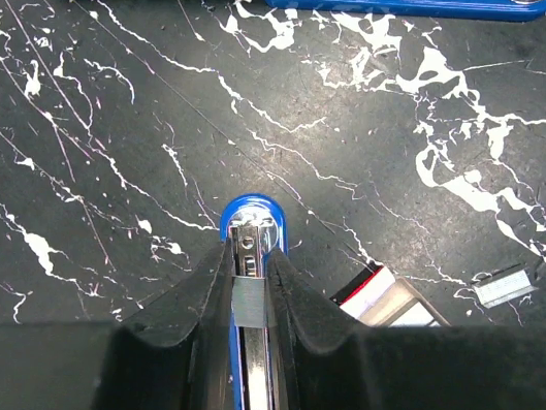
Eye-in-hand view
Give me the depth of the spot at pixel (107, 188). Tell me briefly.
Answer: Roughly 9.2 inches.
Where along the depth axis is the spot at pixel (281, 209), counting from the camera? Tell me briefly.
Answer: Approximately 8.7 inches.
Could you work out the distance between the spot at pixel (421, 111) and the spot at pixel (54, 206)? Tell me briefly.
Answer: Around 8.6 inches, point to point.
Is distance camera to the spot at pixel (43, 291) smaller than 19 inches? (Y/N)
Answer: Y
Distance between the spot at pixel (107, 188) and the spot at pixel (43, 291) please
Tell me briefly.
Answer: Best guess: 3.0 inches.
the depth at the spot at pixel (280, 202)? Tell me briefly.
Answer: Approximately 9.0 inches.
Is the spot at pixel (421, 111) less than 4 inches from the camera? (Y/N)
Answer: N
